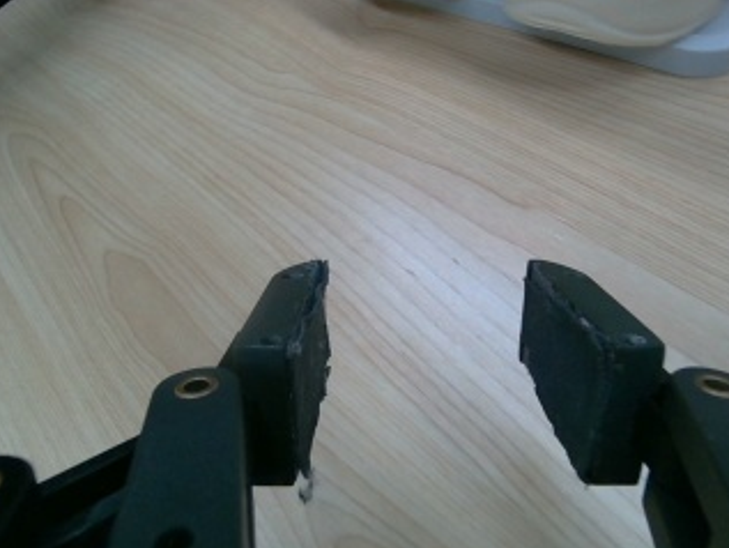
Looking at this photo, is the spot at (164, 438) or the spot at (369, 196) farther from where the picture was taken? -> the spot at (369, 196)
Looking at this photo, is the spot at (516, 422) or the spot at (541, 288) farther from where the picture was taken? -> the spot at (516, 422)
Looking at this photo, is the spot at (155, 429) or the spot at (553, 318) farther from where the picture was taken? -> the spot at (553, 318)
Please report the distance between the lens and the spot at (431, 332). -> 176 millimeters
